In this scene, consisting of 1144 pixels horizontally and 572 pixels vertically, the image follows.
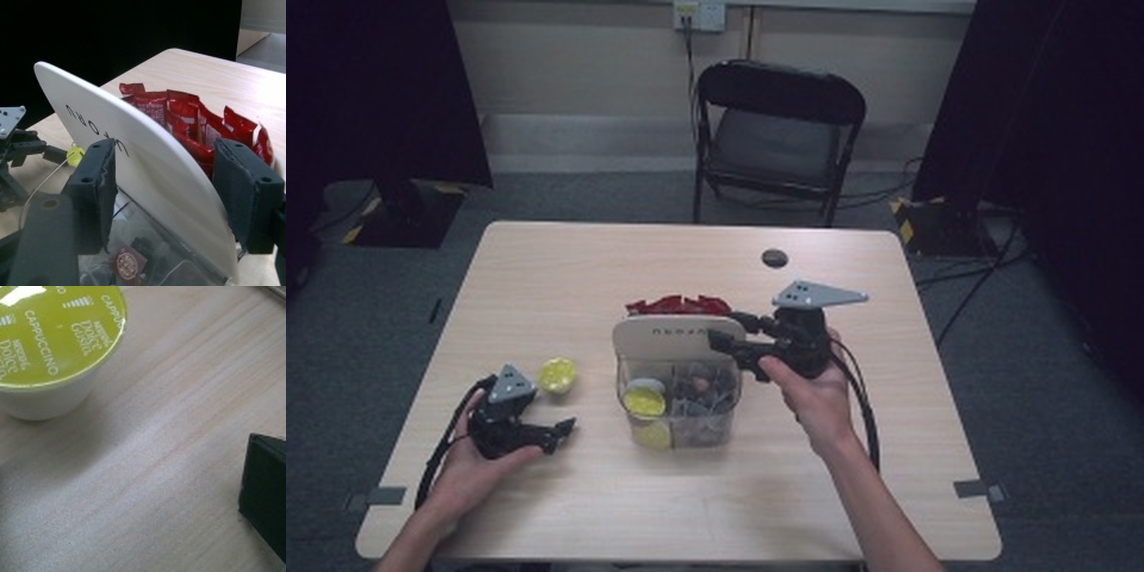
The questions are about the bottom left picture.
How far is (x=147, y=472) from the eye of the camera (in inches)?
4.50

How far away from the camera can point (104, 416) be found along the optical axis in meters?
0.122

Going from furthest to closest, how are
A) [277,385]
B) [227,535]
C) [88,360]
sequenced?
[277,385]
[227,535]
[88,360]

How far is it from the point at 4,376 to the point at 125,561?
0.205ft

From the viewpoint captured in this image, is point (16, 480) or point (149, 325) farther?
point (149, 325)

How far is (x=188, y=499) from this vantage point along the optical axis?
0.112 meters

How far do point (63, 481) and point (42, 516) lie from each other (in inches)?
0.50

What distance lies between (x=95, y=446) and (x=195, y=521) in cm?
4.0

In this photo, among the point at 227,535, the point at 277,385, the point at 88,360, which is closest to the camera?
the point at 88,360

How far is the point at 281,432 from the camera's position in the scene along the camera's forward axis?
0.131 meters

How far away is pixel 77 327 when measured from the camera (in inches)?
3.57

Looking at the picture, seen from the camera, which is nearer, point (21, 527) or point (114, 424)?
point (21, 527)

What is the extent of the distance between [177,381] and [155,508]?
0.052 meters

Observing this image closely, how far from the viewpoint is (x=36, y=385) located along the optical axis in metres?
0.079

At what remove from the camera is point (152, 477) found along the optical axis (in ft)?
0.373

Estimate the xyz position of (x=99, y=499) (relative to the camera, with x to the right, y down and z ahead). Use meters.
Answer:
(-0.014, 0.022, 0.107)

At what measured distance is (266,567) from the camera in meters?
0.106

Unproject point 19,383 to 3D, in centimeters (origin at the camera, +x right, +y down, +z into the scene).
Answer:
(-3.0, -1.1, 7.8)

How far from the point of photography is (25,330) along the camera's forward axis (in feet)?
0.284

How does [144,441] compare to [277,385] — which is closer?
[144,441]

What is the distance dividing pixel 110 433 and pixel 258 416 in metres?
0.055

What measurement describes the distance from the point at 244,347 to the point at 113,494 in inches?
3.34

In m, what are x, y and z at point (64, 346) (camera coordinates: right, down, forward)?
(-0.020, -0.022, 0.086)
